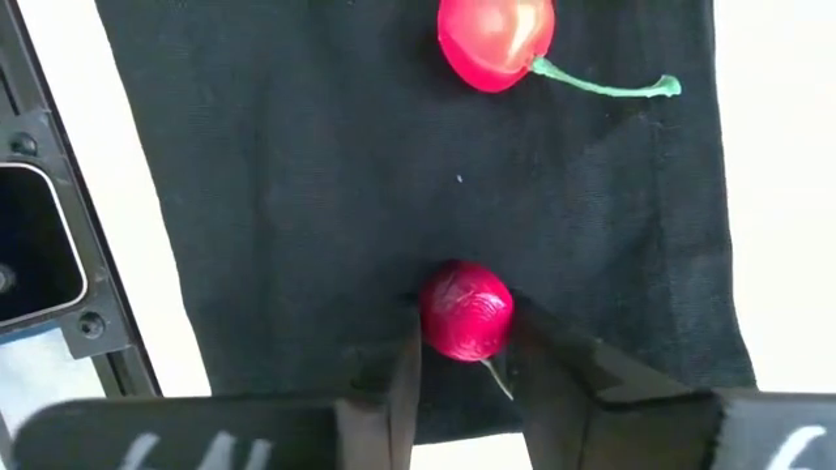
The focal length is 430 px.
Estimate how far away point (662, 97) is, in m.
0.097
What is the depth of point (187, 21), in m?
0.110
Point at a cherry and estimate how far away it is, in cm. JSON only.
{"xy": [494, 38], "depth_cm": 8.8}
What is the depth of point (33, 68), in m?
0.127
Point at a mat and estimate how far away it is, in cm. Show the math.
Position in the image: (327, 196)
Opposite edges: (160, 197), (723, 187)
Size in the image = sqrt((723 - 160)^2 + (197 - 187)^2) = 563 px
True size ≈ 15.0 cm
Depth = focal length * true size / size in the image = 430 * 15.0 / 563 = 11.5 cm
